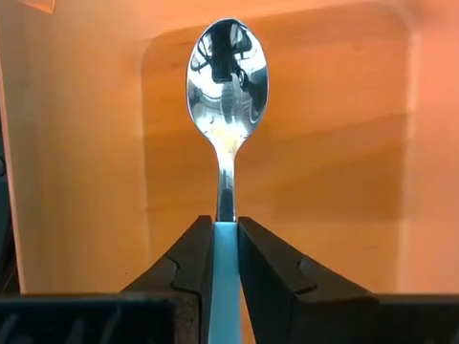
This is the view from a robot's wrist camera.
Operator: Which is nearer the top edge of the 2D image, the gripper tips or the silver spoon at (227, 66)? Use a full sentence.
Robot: The silver spoon at (227, 66) is closer to the top edge than the gripper tips.
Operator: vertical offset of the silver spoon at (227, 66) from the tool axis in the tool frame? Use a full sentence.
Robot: The up/down offset of the silver spoon at (227, 66) from the tool axis, in the gripper's frame, is 5.4 centimetres up.
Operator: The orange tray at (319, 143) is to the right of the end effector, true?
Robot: yes
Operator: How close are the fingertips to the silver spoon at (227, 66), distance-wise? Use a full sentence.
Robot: Measured from the fingertips, the silver spoon at (227, 66) is 5.5 centimetres away.
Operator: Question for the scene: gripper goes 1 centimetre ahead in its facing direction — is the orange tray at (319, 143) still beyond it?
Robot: yes
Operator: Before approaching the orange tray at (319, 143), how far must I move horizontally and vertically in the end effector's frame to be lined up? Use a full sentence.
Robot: To center the orange tray at (319, 143) on the tool axis, the gripper moves 4.0 centimetres right and 2.4 centimetres up.
